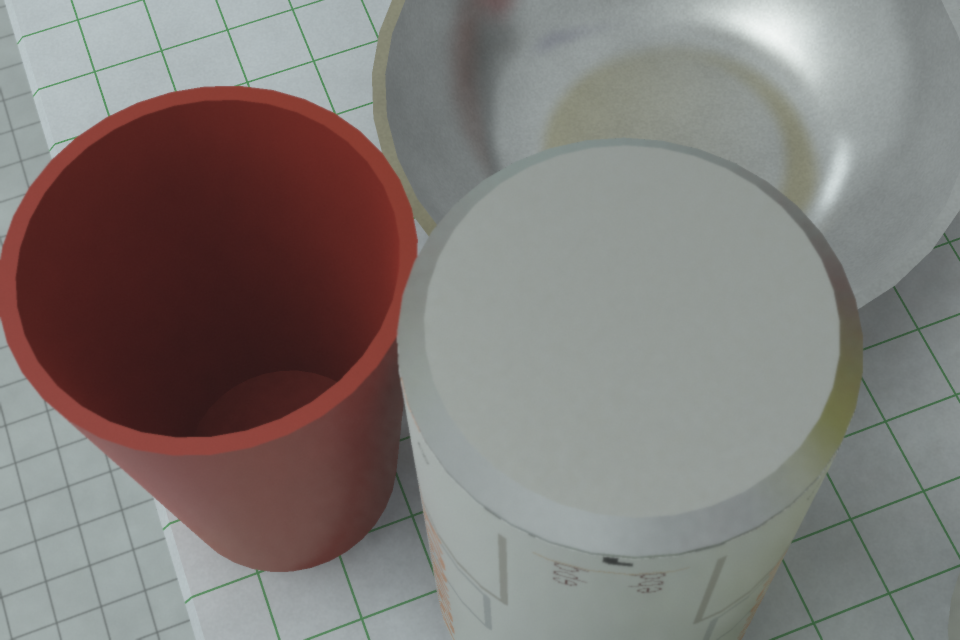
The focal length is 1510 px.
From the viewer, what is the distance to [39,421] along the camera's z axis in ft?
3.29

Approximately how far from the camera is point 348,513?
298mm

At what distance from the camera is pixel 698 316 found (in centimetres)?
21.1

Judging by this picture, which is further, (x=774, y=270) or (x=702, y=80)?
(x=702, y=80)

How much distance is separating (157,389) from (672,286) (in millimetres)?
137

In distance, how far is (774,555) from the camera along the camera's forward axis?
0.23 meters

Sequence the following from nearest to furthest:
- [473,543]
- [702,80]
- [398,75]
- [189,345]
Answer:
[473,543] < [189,345] < [398,75] < [702,80]

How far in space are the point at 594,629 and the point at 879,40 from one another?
0.18m

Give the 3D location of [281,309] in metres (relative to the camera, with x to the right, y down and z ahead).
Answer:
(-0.042, -0.002, 0.318)

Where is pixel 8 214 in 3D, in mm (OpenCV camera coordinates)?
(-336, -75, 1077)

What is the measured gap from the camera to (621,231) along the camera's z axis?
0.715 feet

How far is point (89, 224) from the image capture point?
270 mm

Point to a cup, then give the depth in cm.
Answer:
[223,314], 31.6 cm

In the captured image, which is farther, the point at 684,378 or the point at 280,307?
the point at 280,307

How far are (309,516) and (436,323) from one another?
0.09m

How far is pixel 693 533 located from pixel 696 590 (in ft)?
0.07

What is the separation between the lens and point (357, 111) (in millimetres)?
375

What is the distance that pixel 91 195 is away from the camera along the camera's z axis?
267mm
